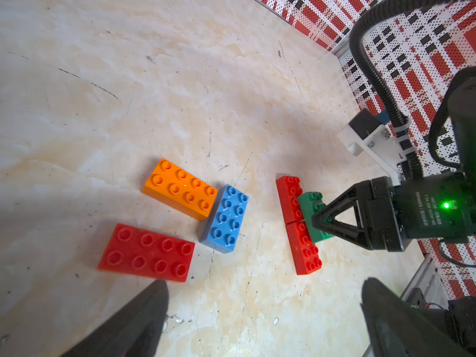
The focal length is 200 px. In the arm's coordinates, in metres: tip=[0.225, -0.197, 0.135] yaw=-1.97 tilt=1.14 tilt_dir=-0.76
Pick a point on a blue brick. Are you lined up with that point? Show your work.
Blue brick: pixel (226, 219)
Spot straight below the gripper: (180, 298)
Offset right in the picture ≈ 0.025 m
Offset up in the picture ≈ 0.067 m
Picture right, in the arm's axes = (cos(yaw), sin(yaw)) = (cos(-1.97), sin(-1.97)) = (-0.389, -0.921)
Picture up, in the arm's axes = (-sin(yaw), cos(yaw)) = (0.921, -0.389)
Move = offset right * picture right + offset up * picture up = 0.025 * (-0.389, -0.921) + 0.067 * (0.921, -0.389) = (0.052, -0.049) m
New position = tip + move = (0.225, -0.197) + (0.052, -0.049) = (0.277, -0.246) m
Length of the move = sqrt(0.052^2 + (-0.049)^2) = 0.071 m
Lined up (within 0.02 m)? 0.071 >= 0.02, so no
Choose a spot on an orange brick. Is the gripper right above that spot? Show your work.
Orange brick: pixel (180, 188)
Spot straight below the gripper: (180, 298)
Offset right in the picture ≈ -0.026 m
Offset up in the picture ≈ 0.086 m
Picture right, in the arm's axes = (cos(yaw), sin(yaw)) = (cos(-1.97), sin(-1.97)) = (-0.389, -0.921)
Picture up, in the arm's axes = (-sin(yaw), cos(yaw)) = (0.921, -0.389)
Move = offset right * picture right + offset up * picture up = -0.026 * (-0.389, -0.921) + 0.086 * (0.921, -0.389) = (0.089, -0.010) m
New position = tip + move = (0.225, -0.197) + (0.089, -0.010) = (0.314, -0.207) m
Length of the move = sqrt(0.089^2 + (-0.010)^2) = 0.090 m
Lined up (within 0.02 m)? 0.090 >= 0.02, so no
